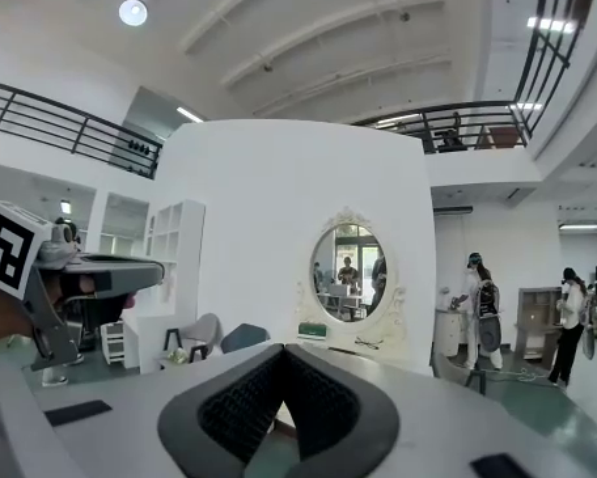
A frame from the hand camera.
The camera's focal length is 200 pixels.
Depth reading at pixel x=435, y=84? Reply in plain English.
Maybe 3.59 metres.
From the camera, how far is pixel x=279, y=63? Reply in plain English.
Roughly 3.70 metres from the viewpoint.
what depth is pixel x=144, y=366 at
Reply in plain English.
Estimated at 1.22 metres.
the camera and pixel x=346, y=114 less than 9 metres apart? True or false?
True
